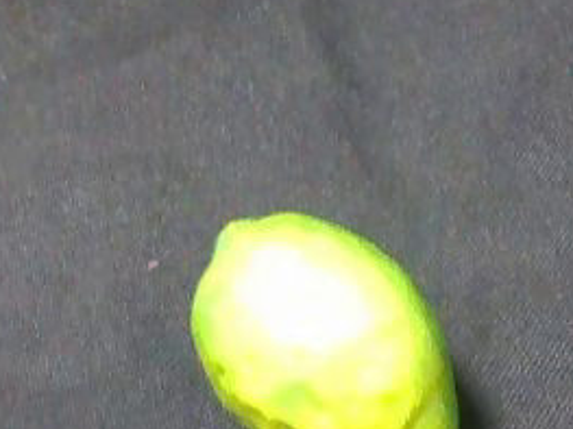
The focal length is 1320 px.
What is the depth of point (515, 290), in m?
0.42
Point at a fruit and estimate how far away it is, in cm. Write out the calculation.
Position in the image: (317, 338)
Opposite edges: (205, 370), (437, 326)
Apparent size = √((437 - 205)² + (370 - 326)²) = 236 px
True size ≈ 6.4 cm
Distance = focal length · true size / apparent size = 1320 · 6.4 / 236 = 35.8 cm
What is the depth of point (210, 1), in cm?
49.2
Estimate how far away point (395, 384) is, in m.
0.34
